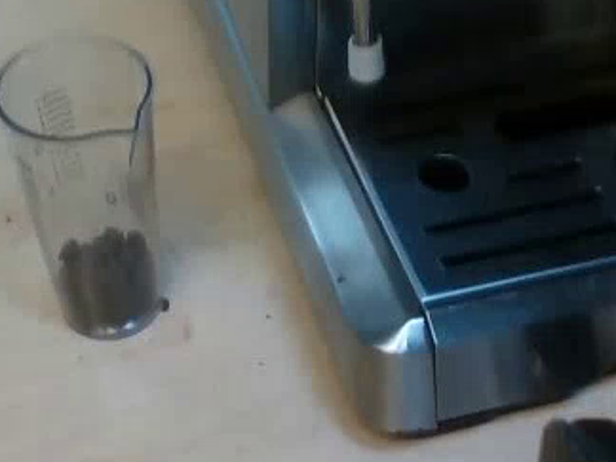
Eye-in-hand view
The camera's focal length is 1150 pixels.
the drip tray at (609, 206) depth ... 0.416 metres.
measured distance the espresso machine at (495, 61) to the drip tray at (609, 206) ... 0.084 metres.
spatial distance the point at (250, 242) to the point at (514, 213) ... 0.115 metres.
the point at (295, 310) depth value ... 0.451 metres.
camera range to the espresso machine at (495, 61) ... 0.467 metres.
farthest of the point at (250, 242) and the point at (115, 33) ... The point at (115, 33).
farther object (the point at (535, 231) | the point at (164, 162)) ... The point at (164, 162).
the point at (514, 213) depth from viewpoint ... 0.412 metres.
